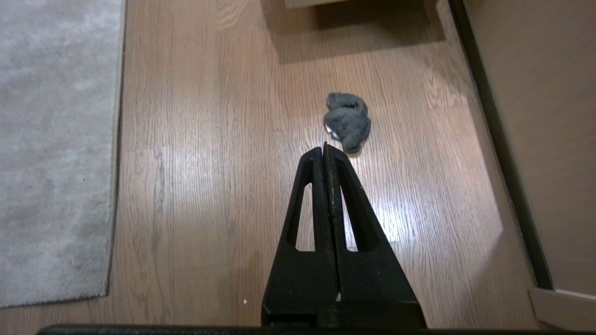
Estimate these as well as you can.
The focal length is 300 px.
Q1. Quick sanity check: the surface at <372, 36> more than 1 meter out from the camera?
A1. nope

Q2. Quick sanity check: the surface at <115, 173> more than 1.1 meters out from the camera?
A2. nope

Q3. Quick sanity check: the surface at <510, 314> more than 1.3 meters out from the camera?
A3. nope

Q4. Quick sanity check: the surface at <409, 143> more than 0.35 meters out from the camera?
A4. yep

Q5. Quick sanity check: the surface at <323, 86> more than 1 meter out from the camera?
A5. nope

Q6. Quick sanity check: the surface at <267, 24> more than 0.38 meters out from the camera?
A6. yep

Q7. What's the length of the vector from the surface at <409, 143> to the surface at <267, 24>? Use m.
A7. about 0.498 meters

Q8. depth of the surface at <138, 123>
Use m.
A8. about 0.770 meters

